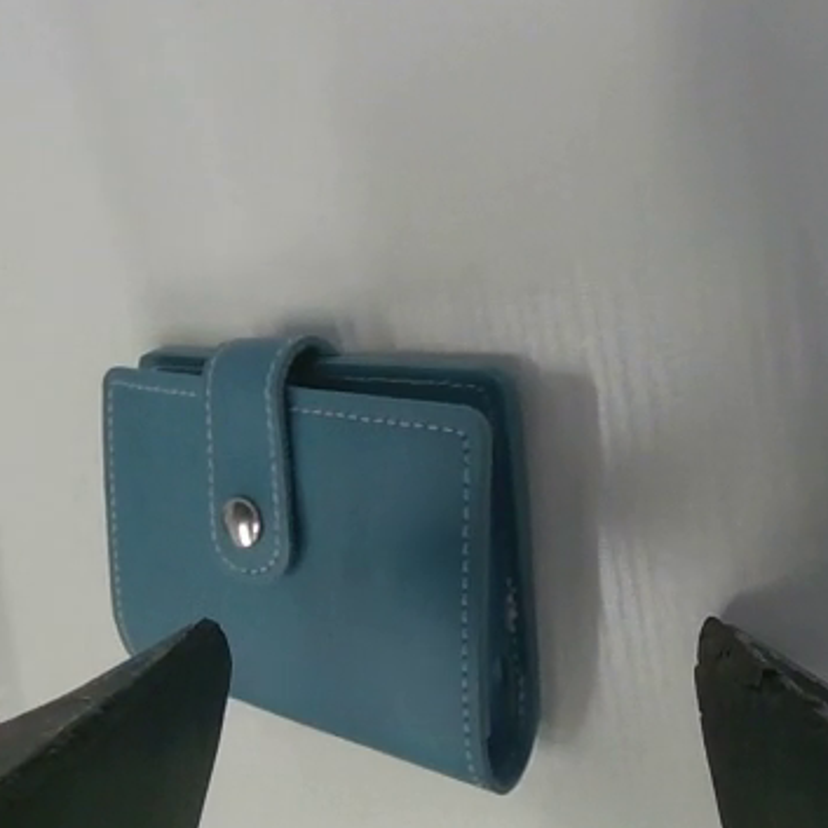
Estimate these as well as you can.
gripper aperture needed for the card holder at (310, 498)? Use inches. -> 3.0 inches
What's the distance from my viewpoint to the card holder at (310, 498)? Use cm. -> 16.9 centimetres
